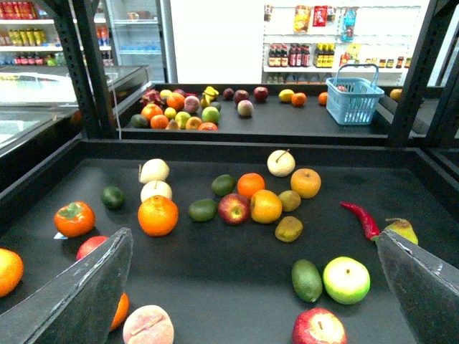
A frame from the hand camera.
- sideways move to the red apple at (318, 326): Right by 127 millimeters
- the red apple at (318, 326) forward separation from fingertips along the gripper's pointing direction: 186 millimeters
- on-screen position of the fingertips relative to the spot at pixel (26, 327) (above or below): Above
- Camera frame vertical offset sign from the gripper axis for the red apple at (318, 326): Down
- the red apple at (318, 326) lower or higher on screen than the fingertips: Lower
